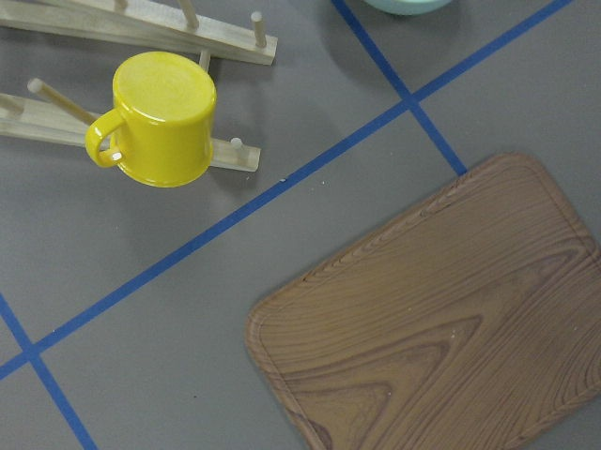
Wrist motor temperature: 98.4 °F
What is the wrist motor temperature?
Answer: The wrist motor temperature is 98.4 °F.
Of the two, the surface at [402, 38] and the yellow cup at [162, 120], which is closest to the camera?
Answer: yellow cup at [162, 120]
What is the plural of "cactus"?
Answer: The plural of "cactus" is "cacti" or "cactuses".
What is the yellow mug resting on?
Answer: The yellow mug is on a wooden rack with pegs.
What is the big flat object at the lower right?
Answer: It is a tray or board with a wood-grain surface.
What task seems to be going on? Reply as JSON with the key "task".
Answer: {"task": "hanging a mug on a peg rack or taking it off"}
